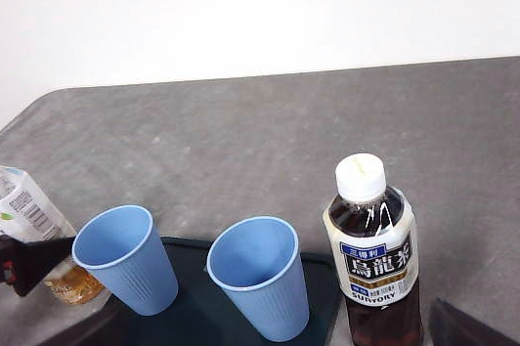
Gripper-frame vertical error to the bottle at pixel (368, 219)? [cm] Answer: down 3.7 cm
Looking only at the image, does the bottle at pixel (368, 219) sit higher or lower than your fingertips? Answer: higher
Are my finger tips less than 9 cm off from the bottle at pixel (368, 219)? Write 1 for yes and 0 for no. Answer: 0
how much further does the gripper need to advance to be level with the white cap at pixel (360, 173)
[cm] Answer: 16.2 cm
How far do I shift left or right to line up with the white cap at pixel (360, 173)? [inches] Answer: right 2.0 in
